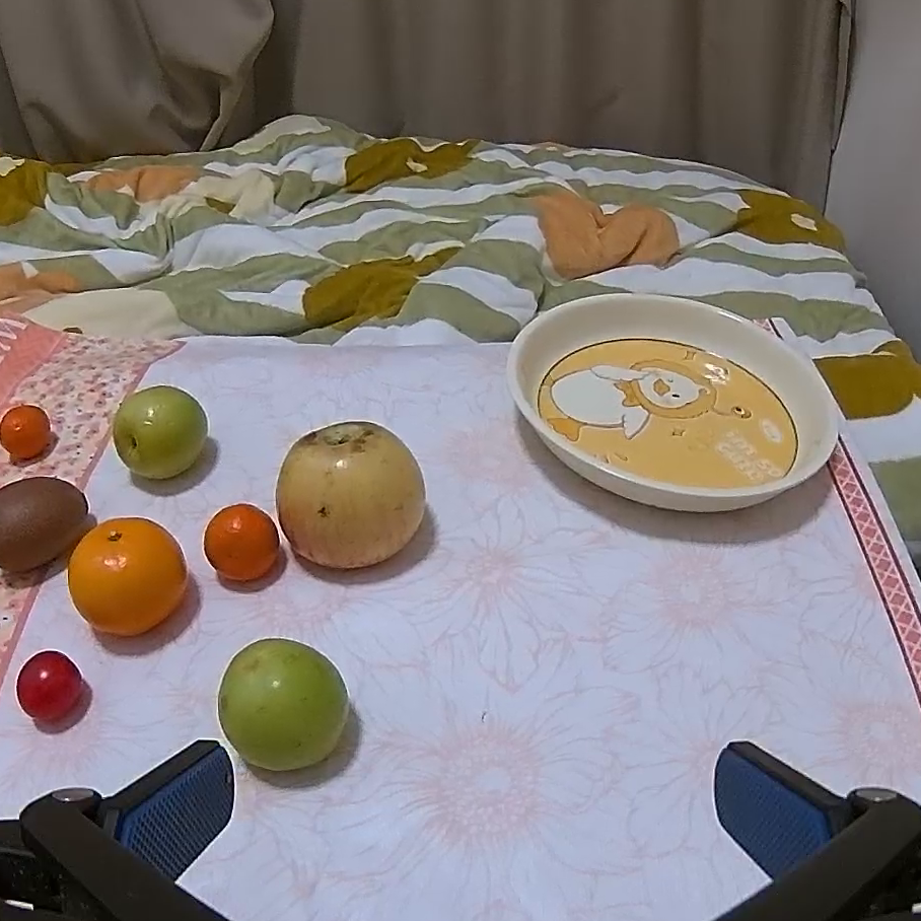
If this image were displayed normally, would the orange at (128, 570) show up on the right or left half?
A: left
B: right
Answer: A
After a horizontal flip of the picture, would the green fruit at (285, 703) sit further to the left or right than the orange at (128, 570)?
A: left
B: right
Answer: A
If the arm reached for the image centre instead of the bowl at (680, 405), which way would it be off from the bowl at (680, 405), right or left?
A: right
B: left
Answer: B
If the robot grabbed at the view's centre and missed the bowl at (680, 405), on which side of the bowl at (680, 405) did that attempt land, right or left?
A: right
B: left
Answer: B
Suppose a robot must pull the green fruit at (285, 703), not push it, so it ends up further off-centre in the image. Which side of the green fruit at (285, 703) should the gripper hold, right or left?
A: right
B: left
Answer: B
